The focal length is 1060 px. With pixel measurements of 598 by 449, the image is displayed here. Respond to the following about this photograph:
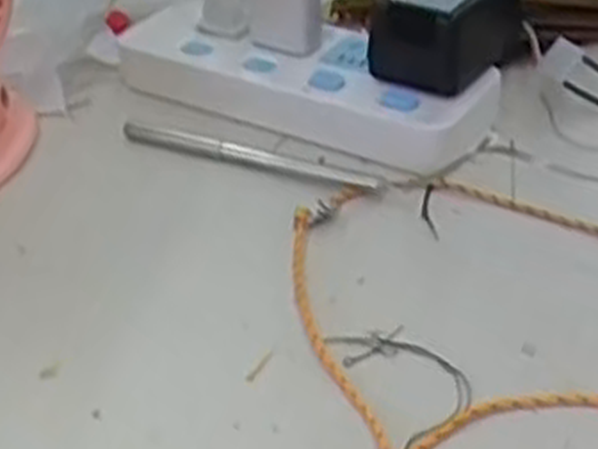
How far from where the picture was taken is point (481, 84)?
0.534 m

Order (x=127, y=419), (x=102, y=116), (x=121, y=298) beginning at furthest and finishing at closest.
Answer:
1. (x=102, y=116)
2. (x=121, y=298)
3. (x=127, y=419)

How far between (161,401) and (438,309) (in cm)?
11.9

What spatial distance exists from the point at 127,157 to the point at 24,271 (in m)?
0.094

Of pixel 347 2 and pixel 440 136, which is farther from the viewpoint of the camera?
pixel 347 2

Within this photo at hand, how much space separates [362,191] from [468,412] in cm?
14.9

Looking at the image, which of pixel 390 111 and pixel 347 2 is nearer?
pixel 390 111

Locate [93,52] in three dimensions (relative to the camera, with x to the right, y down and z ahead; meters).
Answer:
(-0.119, -0.099, 0.617)

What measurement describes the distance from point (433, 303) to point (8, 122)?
0.262 meters

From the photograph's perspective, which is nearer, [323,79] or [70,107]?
[323,79]

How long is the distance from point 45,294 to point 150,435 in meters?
0.105

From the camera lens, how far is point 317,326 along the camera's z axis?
1.420 feet

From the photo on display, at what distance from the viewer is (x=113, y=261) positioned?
0.486 meters

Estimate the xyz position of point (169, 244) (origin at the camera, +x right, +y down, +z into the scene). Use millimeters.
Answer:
(-60, 9, 492)

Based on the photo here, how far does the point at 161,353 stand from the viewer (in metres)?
0.433

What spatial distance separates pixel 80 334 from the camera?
443 mm

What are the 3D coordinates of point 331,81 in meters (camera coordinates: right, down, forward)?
(0.017, -0.072, 0.535)

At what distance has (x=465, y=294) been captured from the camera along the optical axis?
439 mm

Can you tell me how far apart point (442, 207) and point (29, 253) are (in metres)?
0.193

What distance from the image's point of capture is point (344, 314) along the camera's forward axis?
0.444m

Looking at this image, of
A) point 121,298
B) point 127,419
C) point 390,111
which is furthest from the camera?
point 390,111

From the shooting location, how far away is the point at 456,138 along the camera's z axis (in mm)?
509

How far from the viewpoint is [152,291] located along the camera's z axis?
46.6 cm
